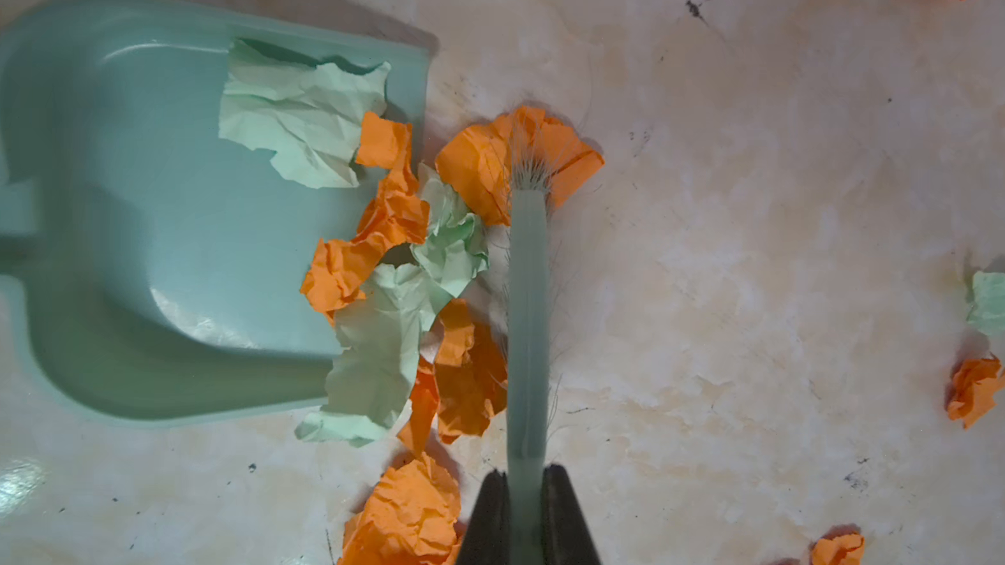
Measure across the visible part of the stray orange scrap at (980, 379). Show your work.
True size ≈ 4.9 cm
Edge pixels: (953, 420), (996, 358)
Size in pixels = sqrt((996 - 953)^2 + (420 - 358)^2) = 75 px
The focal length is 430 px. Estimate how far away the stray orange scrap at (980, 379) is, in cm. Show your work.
Depth = focal length * true size / size in pixels = 430 * 4.9 / 75 = 28.1 cm
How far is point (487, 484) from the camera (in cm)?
8.6
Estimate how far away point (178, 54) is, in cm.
15.8
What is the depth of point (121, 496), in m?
0.203
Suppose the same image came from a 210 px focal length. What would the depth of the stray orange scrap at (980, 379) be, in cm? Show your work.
Depth = focal length * true size / size in pixels = 210 * 4.9 / 75 = 13.7 cm
